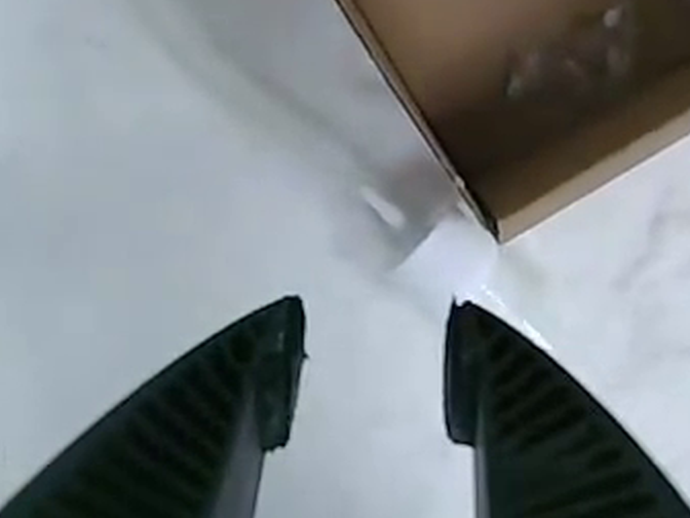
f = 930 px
What's the depth of point x=9, y=311 in this frame? (in centimeters)
Answer:
About 25.4 cm
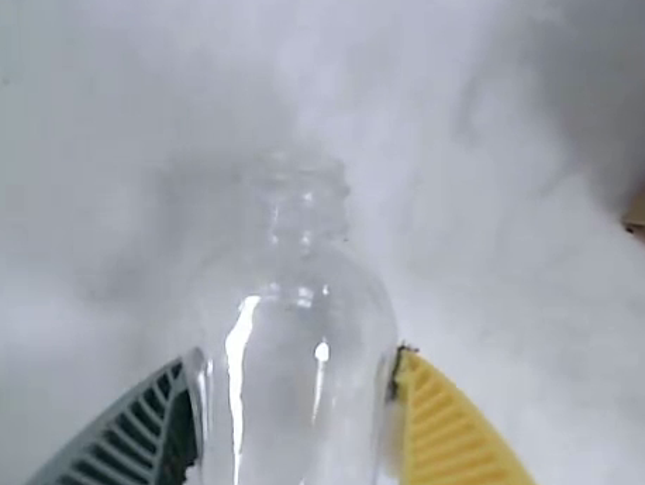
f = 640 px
What's the depth of point x=406, y=0 in this frame? (in centimeters)
Answer:
About 11.1 cm
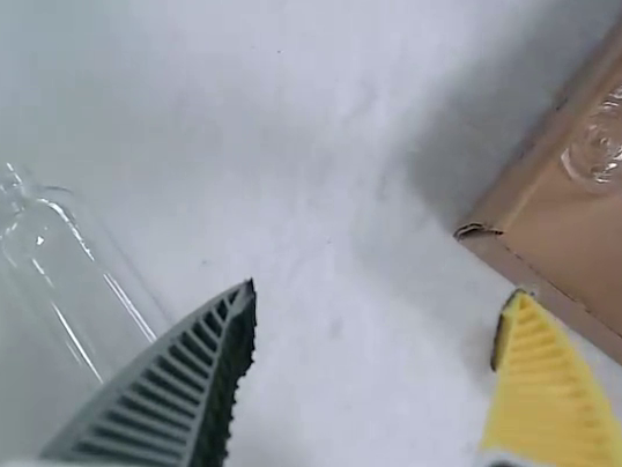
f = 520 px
What's the depth of point x=256, y=179 in this frame? (in centimeters)
Answer:
About 21.1 cm
